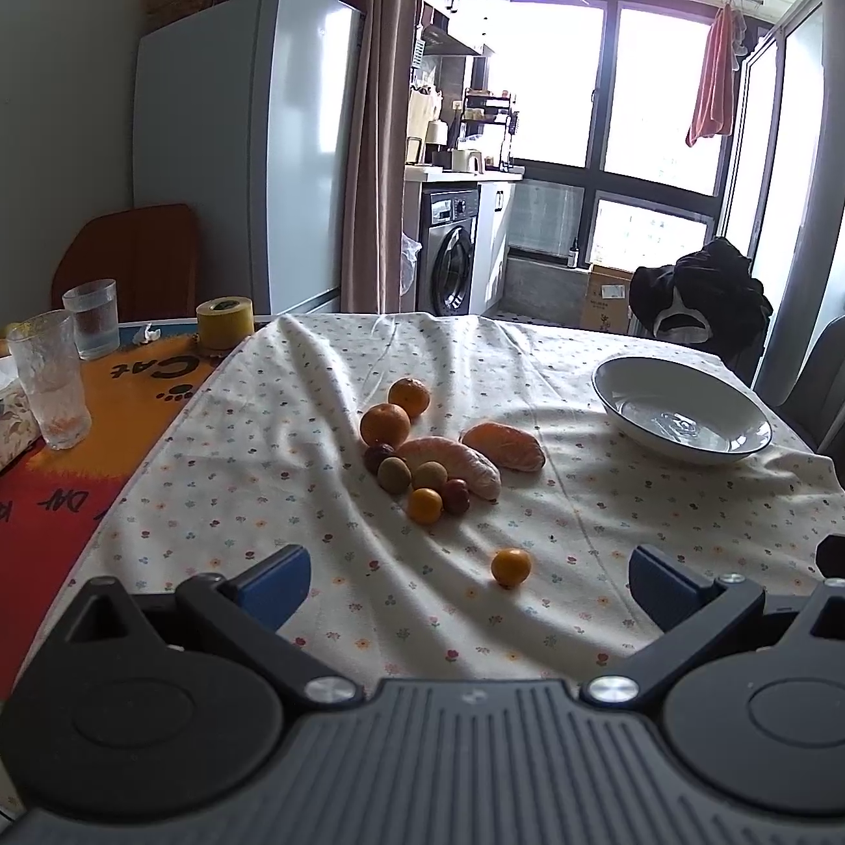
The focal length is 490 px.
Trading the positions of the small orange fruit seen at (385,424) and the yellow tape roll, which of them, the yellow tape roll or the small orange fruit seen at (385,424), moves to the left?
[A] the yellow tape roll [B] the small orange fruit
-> B
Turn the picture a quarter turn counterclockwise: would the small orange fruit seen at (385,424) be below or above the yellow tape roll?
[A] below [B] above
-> B
